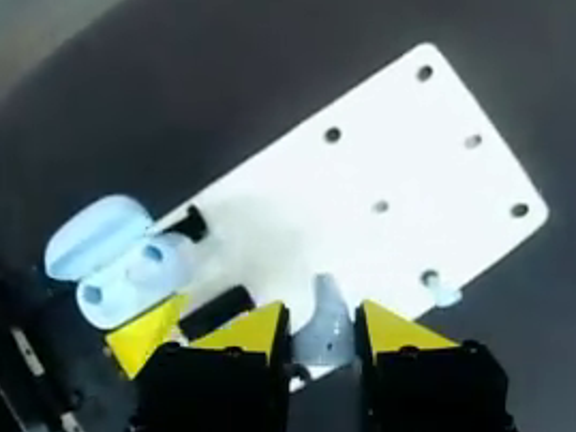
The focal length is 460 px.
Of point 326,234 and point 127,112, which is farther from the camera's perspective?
point 127,112

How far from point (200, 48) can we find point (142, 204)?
0.129 metres

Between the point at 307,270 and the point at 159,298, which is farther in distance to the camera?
the point at 307,270

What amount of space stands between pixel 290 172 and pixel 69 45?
0.234 metres

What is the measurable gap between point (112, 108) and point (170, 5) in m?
0.097

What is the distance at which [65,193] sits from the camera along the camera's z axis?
35.1cm

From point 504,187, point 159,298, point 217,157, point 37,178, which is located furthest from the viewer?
point 37,178

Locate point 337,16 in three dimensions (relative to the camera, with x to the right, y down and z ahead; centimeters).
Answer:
(3.5, -15.0, 31.6)

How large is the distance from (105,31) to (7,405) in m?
0.304

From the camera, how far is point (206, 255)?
1.075 ft

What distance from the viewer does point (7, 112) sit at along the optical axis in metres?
0.363

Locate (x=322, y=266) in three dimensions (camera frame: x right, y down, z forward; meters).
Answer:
(0.023, 0.035, 0.316)

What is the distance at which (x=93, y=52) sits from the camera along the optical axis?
34.8 centimetres

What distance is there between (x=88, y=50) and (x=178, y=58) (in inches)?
3.59

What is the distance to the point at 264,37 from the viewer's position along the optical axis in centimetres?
32.5

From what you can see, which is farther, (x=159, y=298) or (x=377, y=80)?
(x=377, y=80)

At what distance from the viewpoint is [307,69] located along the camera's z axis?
320 mm

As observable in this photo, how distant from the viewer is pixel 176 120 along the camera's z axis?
1.101 ft

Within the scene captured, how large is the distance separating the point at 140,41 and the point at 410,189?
0.801ft

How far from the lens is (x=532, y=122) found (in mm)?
295

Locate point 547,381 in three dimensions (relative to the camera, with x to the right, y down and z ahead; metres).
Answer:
(0.193, 0.138, 0.295)

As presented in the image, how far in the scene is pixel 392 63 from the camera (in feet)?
1.016

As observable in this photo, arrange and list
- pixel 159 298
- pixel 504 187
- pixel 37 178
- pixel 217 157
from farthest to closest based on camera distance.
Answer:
pixel 37 178 → pixel 217 157 → pixel 504 187 → pixel 159 298
